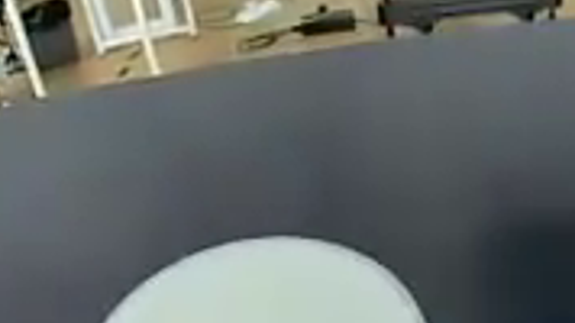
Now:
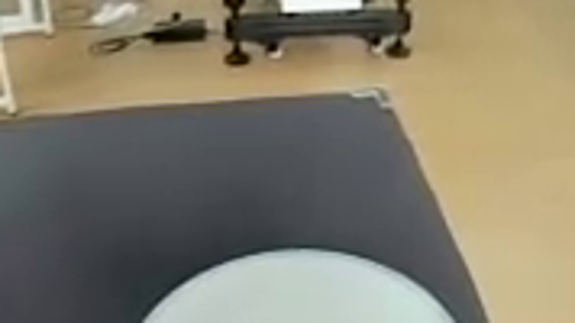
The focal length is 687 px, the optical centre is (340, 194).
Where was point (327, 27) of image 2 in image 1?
[481, 5]
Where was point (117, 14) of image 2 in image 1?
[262, 11]
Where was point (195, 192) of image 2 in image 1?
[463, 111]
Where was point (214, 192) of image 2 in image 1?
[484, 109]
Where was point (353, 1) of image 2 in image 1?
out of view
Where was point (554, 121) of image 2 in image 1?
out of view
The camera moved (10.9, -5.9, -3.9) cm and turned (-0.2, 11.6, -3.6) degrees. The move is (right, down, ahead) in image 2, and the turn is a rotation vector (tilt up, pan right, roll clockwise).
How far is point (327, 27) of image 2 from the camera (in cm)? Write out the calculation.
Match in image 1: (481, 5)
Lens distortion: too large to triangulate
Depth by eye ≈ 241.5 cm
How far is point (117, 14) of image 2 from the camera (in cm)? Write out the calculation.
Match in image 1: (262, 11)
Lens distortion: too large to triangulate
Depth by eye ≈ 282.5 cm
